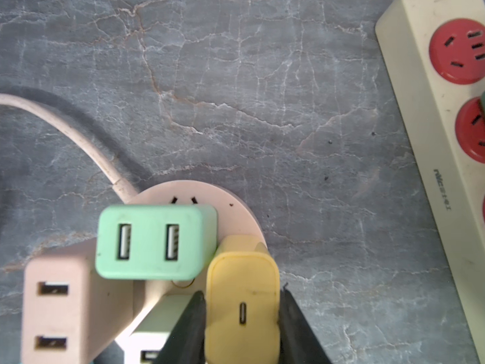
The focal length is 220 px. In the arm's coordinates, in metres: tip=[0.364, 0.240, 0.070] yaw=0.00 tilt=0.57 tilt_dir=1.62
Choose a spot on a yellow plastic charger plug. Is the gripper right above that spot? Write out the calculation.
Yellow plastic charger plug: pixel (242, 329)
Going straight down, the gripper lands at: (240, 306)
Error right in the picture ≈ 0.001 m
Error up in the picture ≈ -0.001 m
Picture right, in the arm's axes = (cos(yaw), sin(yaw)) = (cos(0.00), sin(0.00)) = (1.000, 0.000)
Picture up, in the arm's axes = (-sin(yaw), cos(yaw)) = (0.000, 1.000)
Move = error right × picture right + error up × picture up = 0.001 × (1.000, 0.000) + (-0.001) × (0.000, 1.000) = (0.001, -0.001) m
Goal = tip + move = (0.364, 0.240) + (0.001, -0.001) = (0.365, 0.239) m
Length of the move = √(0.001² + (-0.001)²) = 0.001 m
Lined up (within 0.02 m)? 0.001 < 0.02, so yes
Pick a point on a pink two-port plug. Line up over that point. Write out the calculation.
Pink two-port plug: pixel (59, 310)
Going straight down, the gripper lands at: (240, 306)
Error right in the picture ≈ -0.068 m
Error up in the picture ≈ 0.003 m
Picture right, in the arm's axes = (cos(yaw), sin(yaw)) = (cos(0.00), sin(0.00)) = (1.000, 0.000)
Picture up, in the arm's axes = (-sin(yaw), cos(yaw)) = (0.000, 1.000)
Move = error right × picture right + error up × picture up = -0.068 × (1.000, 0.000) + 0.003 × (0.000, 1.000) = (-0.068, 0.003) m
Goal = tip + move = (0.364, 0.240) + (-0.068, 0.003) = (0.296, 0.243) m
Length of the move = √((-0.068)² + 0.003²) = 0.068 m
Lined up before the move (within 0.02 m)? 0.068 ≥ 0.02, so no
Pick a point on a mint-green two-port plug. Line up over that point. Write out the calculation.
Mint-green two-port plug: pixel (154, 242)
Going straight down, the gripper lands at: (240, 306)
Error right in the picture ≈ -0.032 m
Error up in the picture ≈ 0.026 m
Picture right, in the arm's axes = (cos(yaw), sin(yaw)) = (cos(0.00), sin(0.00)) = (1.000, 0.000)
Picture up, in the arm's axes = (-sin(yaw), cos(yaw)) = (0.000, 1.000)
Move = error right × picture right + error up × picture up = -0.032 × (1.000, 0.000) + 0.026 × (0.000, 1.000) = (-0.032, 0.026) m
Goal = tip + move = (0.364, 0.240) + (-0.032, 0.026) = (0.332, 0.266) m
Length of the move = √((-0.032)² + 0.026²) = 0.041 m
Lined up before the move (within 0.02 m)? 0.041 ≥ 0.02, so no
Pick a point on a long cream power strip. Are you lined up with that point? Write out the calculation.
Long cream power strip: pixel (444, 156)
Going straight down, the gripper lands at: (240, 306)
Error right in the picture ≈ 0.123 m
Error up in the picture ≈ 0.067 m
Picture right, in the arm's axes = (cos(yaw), sin(yaw)) = (cos(0.00), sin(0.00)) = (1.000, 0.000)
Picture up, in the arm's axes = (-sin(yaw), cos(yaw)) = (0.000, 1.000)
Move = error right × picture right + error up × picture up = 0.123 × (1.000, 0.000) + 0.067 × (0.000, 1.000) = (0.123, 0.067) m
Goal = tip + move = (0.364, 0.240) + (0.123, 0.067) = (0.487, 0.307) m
Length of the move = √(0.123² + 0.067²) = 0.140 m
Lined up (within 0.02 m)? 0.140 ≥ 0.02, so no
